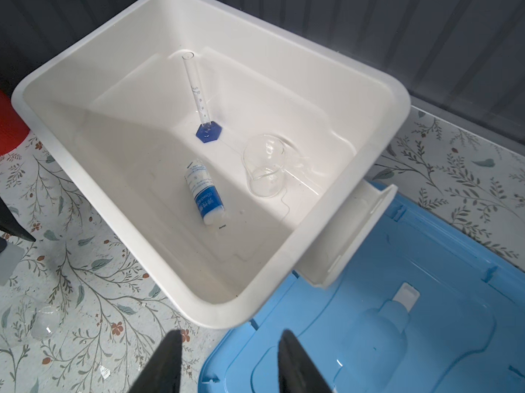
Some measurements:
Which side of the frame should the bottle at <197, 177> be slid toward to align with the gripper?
right
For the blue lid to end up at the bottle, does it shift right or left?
left
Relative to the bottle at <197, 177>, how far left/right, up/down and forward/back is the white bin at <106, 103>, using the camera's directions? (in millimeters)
118 mm to the left, 90 mm up and 24 mm back
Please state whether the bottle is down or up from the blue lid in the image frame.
up
